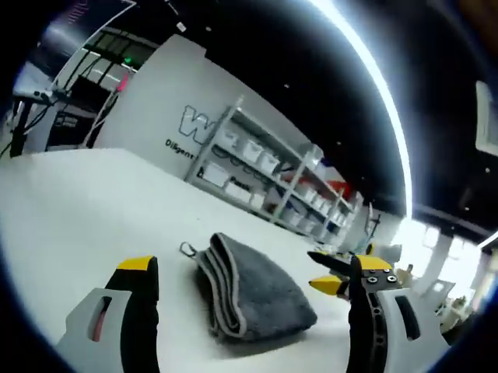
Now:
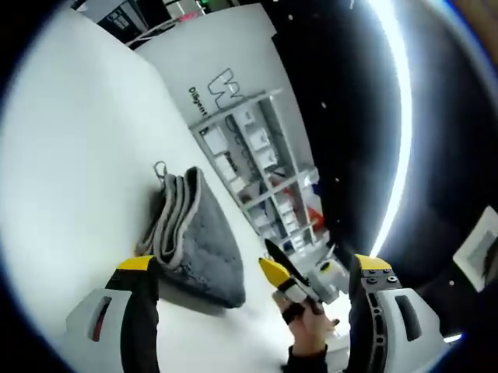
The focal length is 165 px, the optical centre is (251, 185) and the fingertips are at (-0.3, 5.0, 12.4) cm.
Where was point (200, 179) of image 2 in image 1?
[226, 243]
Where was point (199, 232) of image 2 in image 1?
[251, 293]
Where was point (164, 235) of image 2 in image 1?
[224, 311]
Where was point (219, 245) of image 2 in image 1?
[273, 289]
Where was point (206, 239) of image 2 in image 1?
[260, 294]
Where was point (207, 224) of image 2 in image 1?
[254, 281]
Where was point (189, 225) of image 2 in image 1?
[239, 294]
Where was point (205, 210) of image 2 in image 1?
[246, 270]
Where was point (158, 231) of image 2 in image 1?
[218, 311]
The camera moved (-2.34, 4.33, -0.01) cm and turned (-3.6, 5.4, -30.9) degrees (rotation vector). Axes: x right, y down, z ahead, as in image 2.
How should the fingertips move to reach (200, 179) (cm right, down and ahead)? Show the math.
Same point in image 1: (226, 243)
Lens distortion: too large to triangulate
Depth by eye ~ 23.6 cm
Right of the camera ~ -7.6 cm
Down from the camera ~ -0.9 cm
Offset = (right, down, depth) - fingertips = (-7.6, -0.9, 23.6) - (-0.3, 5.0, 12.4) = (-7.3, -5.9, 11.2) cm
Would the fingertips close on that exact spot? no
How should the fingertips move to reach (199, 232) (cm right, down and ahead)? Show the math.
Same point in image 1: (251, 293)
Lens distortion: too large to triangulate
Depth by eye ~ 17.3 cm
Right of the camera ~ -5.8 cm
Down from the camera ~ 5.3 cm
Offset = (right, down, depth) - fingertips = (-5.8, 5.3, 17.3) - (-0.3, 5.0, 12.4) = (-5.5, 0.3, 4.9) cm
Would the fingertips close on that exact spot? no
